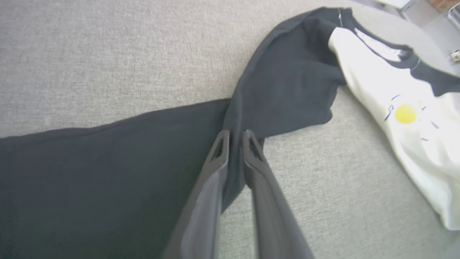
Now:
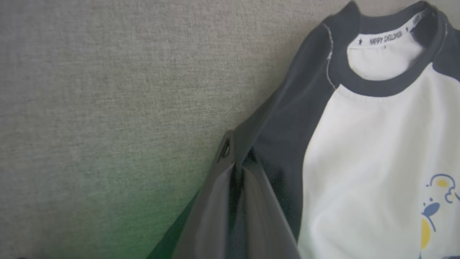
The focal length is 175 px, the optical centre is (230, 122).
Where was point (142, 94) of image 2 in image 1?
[107, 84]
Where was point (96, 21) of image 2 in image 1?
[84, 41]
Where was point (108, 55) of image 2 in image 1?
[88, 60]
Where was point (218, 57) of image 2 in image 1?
[166, 65]
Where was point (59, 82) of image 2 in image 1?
[50, 74]
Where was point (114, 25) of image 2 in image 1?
[96, 44]
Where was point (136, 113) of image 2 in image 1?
[100, 96]
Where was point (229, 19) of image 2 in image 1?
[177, 44]
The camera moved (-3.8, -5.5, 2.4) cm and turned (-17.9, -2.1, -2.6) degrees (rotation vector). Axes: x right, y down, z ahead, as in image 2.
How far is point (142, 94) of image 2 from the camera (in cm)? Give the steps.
Match in image 1: (107, 84)
Lens distortion: small
With the camera's turn undone = (107, 84) rotated by (17.9, 2.1, 2.6) degrees = (104, 16)
Parallax in y = 16 - 94 = -78 px
Pixels from centre = 16 - 122 = -106 px
Depth = (focal length * move down - pixels from centre * move ahead) / parallax = (175 * (-5.5) - (-106) * 2.4) / (-78) = (-962.5 - (-254.4)) / (-78) = -708.1 / (-78) = 9.1 cm
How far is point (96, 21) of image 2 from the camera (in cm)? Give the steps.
Match in image 1: (84, 41)
Lens distortion: too large to triangulate
Depth ~ 8.7 cm
